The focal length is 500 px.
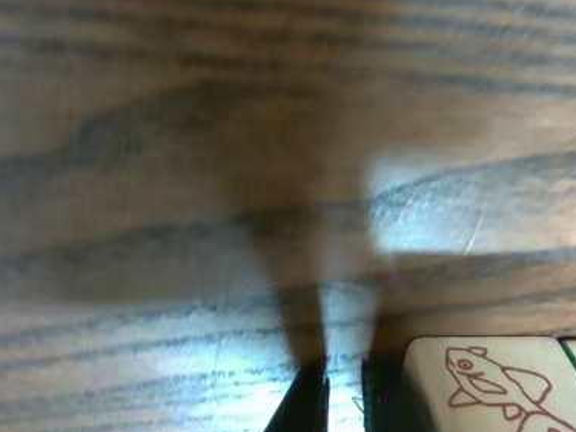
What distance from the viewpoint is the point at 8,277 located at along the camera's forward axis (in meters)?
0.082

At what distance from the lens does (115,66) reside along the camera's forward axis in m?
0.064

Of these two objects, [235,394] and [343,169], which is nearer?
[343,169]

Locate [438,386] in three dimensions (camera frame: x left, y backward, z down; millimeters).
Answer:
(-26, -83, 29)

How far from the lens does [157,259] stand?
8.0 centimetres

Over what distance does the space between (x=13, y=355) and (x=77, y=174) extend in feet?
0.131

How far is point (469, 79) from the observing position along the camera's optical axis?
6.4cm

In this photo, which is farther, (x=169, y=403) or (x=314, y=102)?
(x=169, y=403)

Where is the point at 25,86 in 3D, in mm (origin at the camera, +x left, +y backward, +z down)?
(32, -65, -16)

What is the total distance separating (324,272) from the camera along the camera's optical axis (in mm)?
81

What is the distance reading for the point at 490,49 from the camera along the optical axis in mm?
62

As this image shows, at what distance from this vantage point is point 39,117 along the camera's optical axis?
0.068 m

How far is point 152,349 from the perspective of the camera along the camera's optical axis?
0.296 ft

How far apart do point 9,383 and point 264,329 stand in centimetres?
4.7

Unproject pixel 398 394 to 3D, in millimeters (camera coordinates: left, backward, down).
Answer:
(-18, -79, 29)

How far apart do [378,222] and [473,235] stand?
16mm

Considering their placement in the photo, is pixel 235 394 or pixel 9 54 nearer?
pixel 9 54

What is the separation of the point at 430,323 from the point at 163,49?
62 millimetres

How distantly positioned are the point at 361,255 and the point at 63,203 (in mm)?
45

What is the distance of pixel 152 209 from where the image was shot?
7.5cm
